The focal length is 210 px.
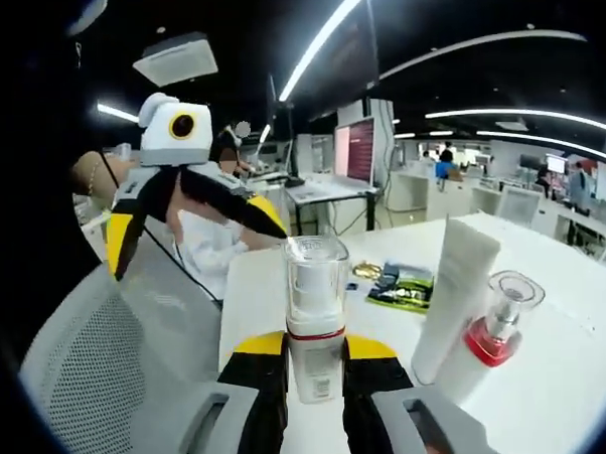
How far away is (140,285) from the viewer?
21.4cm

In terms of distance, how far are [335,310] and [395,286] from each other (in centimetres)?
32.2

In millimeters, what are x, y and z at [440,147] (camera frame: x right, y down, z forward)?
(3337, -2018, 4165)

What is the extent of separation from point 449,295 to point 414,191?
390.5 centimetres

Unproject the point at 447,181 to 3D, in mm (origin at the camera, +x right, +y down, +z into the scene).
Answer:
(1869, -618, 2261)

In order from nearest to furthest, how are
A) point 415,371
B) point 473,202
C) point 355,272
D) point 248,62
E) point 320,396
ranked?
point 320,396 → point 415,371 → point 355,272 → point 473,202 → point 248,62

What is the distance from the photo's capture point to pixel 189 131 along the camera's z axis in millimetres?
174

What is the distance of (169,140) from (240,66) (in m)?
3.545

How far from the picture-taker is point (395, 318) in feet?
0.919

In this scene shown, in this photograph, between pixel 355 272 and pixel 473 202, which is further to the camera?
pixel 473 202

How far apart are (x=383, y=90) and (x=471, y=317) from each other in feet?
16.717

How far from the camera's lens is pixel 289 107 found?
1532 millimetres

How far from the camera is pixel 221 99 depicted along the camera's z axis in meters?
3.624

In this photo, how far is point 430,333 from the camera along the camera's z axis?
14.0 centimetres

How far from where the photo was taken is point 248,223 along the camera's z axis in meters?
0.206

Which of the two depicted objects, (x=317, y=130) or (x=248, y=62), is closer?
(x=248, y=62)

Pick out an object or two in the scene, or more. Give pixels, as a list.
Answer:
- red band (317, 336)
- mesh chair (72, 377)

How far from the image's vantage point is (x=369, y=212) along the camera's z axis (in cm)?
83.4
